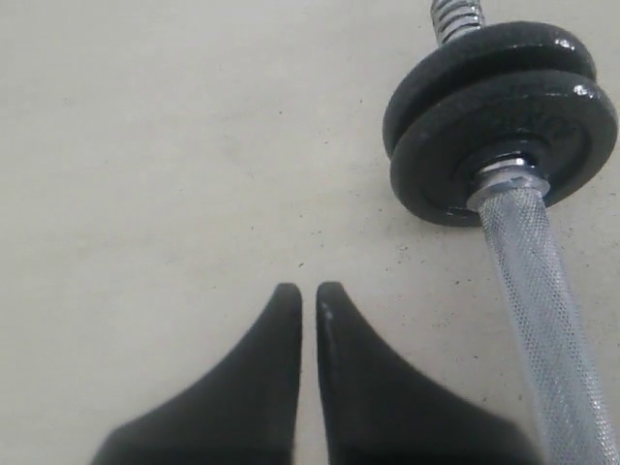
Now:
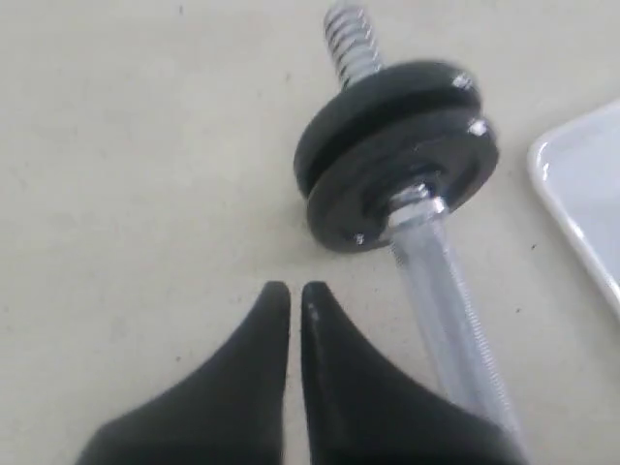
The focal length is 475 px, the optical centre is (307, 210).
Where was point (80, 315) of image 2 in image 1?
[366, 236]
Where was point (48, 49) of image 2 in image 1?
[334, 24]
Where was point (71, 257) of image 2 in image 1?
[357, 190]
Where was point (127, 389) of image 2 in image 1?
[406, 301]
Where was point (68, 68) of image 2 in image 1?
[349, 37]
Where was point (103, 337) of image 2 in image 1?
[385, 256]
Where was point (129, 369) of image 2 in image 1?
[407, 284]
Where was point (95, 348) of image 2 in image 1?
[379, 264]
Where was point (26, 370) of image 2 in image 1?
[328, 275]
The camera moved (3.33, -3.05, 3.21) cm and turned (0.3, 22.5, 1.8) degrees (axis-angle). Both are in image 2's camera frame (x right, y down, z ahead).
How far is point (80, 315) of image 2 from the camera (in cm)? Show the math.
Same point in image 1: (366, 236)
Lens distortion: small
Without the rotation = (366, 236) rotated by (-0.3, -22.5, -1.8) degrees = (177, 240)
Disparity in x = 177 - 80 = 97 px
Pixels from centre = 177 - 307 = -130 px
Depth = (focal length × move right - pixels from centre × move ahead) / disparity = (475 × 3.33 - (-130) × 3.21) / 97 = (1581.75 - (-417.3)) / 97 = 1999.05 / 97 = 20.6 cm
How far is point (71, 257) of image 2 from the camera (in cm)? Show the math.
Same point in image 1: (357, 190)
Lens distortion: small
Without the rotation = (357, 190) rotated by (-0.3, -22.5, -1.8) degrees = (166, 193)
Disparity in x = 166 - 71 = 95 px
Pixels from centre = 166 - 307 = -141 px
Depth = (focal length × move right - pixels from centre × move ahead) / disparity = (475 × 3.33 - (-141) × 3.21) / 95 = (1581.75 - (-452.61)) / 95 = 2034.36 / 95 = 21.4 cm
